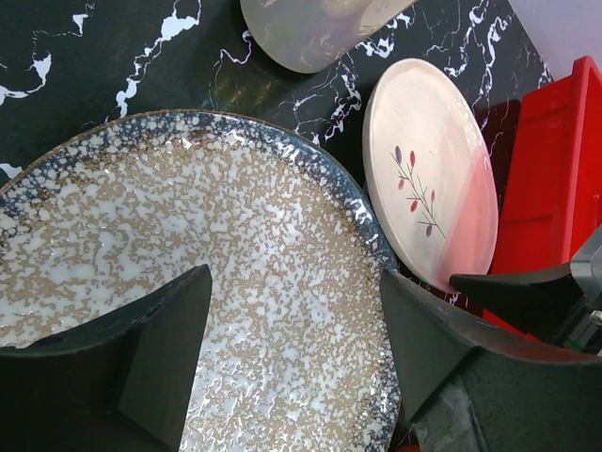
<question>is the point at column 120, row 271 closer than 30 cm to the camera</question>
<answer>yes</answer>
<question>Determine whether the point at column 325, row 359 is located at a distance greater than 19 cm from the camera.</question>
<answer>yes</answer>
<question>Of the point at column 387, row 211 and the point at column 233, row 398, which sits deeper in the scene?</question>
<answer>the point at column 387, row 211</answer>
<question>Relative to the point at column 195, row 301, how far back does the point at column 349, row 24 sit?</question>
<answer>9.0 cm</answer>
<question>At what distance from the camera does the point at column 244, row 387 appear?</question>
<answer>21.8 cm</answer>
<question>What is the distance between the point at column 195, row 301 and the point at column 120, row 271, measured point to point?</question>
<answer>8.3 cm</answer>
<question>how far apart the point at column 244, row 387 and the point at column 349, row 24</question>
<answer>22.4 cm</answer>
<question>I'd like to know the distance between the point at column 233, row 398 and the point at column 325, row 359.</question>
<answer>6.9 cm</answer>
